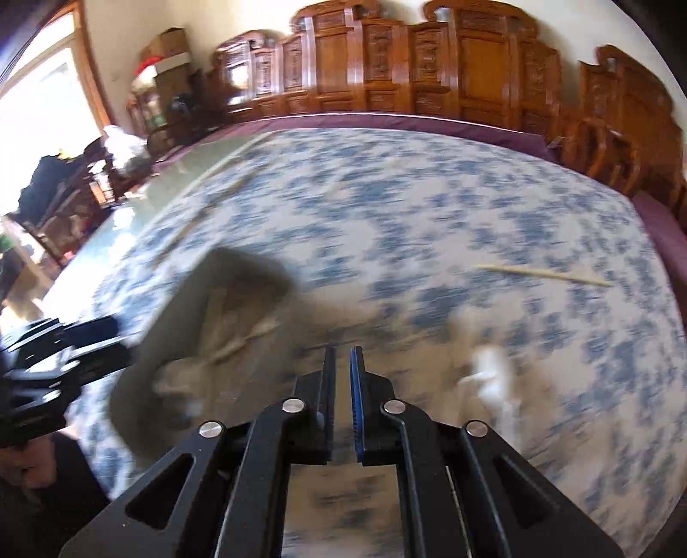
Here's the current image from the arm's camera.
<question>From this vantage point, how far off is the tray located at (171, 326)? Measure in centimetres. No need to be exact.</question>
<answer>The depth is 22 centimetres.</answer>
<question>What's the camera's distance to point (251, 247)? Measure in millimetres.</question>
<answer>Around 323 millimetres.</answer>
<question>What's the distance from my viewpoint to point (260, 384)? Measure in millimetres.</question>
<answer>Close to 206 millimetres.</answer>
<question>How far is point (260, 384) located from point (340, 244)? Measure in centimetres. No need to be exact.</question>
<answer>approx 18 centimetres</answer>
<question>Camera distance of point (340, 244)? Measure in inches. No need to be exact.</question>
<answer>About 12 inches.</answer>
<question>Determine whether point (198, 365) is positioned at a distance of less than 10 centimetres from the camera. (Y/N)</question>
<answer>N</answer>
